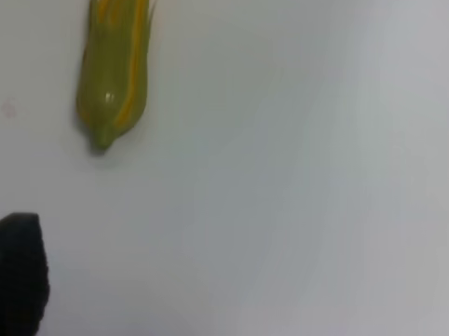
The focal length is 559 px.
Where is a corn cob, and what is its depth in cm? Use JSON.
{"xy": [115, 76], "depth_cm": 41.4}
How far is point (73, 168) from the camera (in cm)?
41.6
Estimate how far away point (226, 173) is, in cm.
41.7
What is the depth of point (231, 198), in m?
0.405
